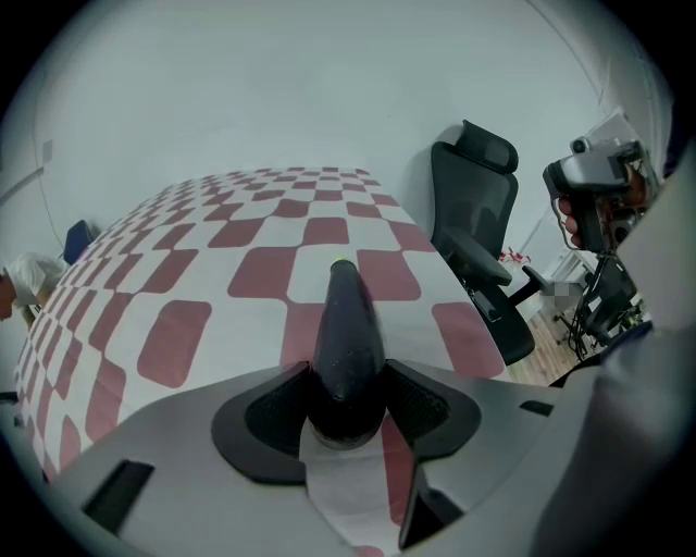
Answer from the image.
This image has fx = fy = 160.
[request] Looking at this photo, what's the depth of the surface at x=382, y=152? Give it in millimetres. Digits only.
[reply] 592
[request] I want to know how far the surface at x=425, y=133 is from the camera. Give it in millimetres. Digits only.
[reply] 527
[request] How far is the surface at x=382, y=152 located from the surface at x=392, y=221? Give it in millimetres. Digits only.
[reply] 535
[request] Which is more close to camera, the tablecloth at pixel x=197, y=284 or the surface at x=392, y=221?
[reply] tablecloth at pixel x=197, y=284
